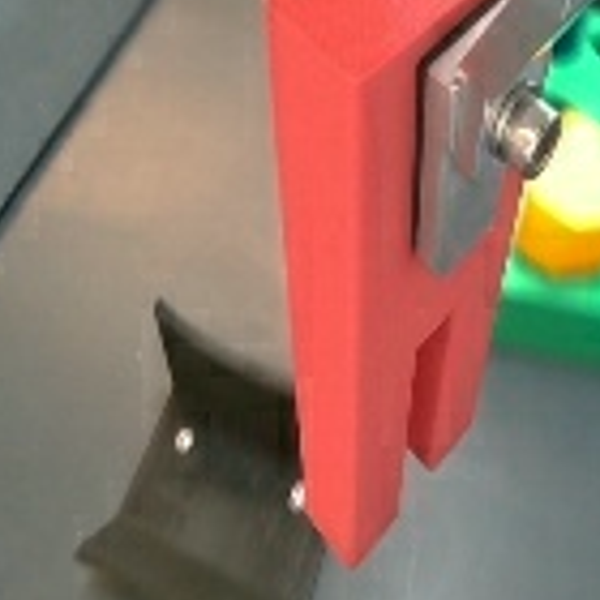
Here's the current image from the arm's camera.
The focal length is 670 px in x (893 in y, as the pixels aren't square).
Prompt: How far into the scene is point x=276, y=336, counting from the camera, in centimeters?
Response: I'd estimate 46.5 cm.

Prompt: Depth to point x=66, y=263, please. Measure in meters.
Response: Maybe 0.493 m.

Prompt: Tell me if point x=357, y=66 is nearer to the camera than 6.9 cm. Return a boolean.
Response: false

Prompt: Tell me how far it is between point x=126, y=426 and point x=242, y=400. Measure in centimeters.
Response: Estimated: 8.3 cm.

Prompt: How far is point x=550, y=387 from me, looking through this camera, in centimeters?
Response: That's 44.4 cm.

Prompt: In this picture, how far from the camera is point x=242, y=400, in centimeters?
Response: Depth: 40.7 cm.

